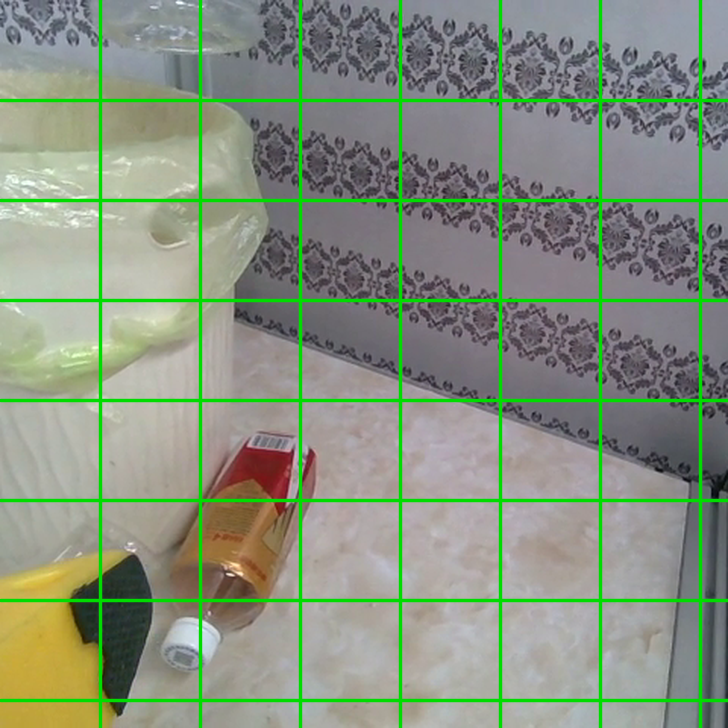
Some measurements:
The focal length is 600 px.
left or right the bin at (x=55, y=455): Left.
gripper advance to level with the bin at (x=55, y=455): 220 millimetres.
